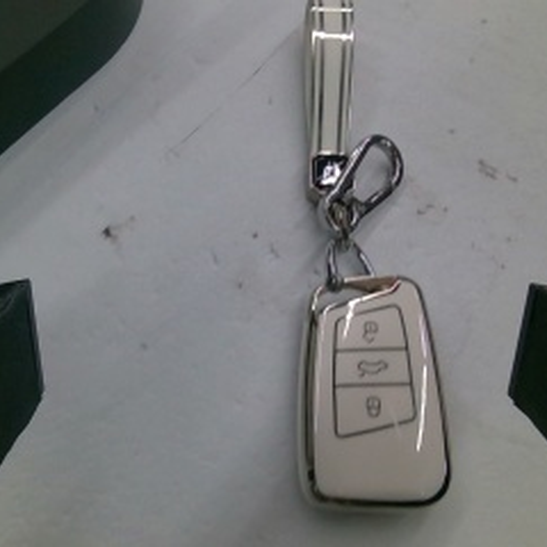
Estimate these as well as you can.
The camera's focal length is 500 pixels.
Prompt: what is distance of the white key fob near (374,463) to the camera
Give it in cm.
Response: 13.3 centimetres from the camera.

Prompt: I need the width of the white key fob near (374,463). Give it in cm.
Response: Best guess: 3.8 centimetres.

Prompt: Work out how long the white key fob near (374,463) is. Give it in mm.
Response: 65 millimetres end to end.

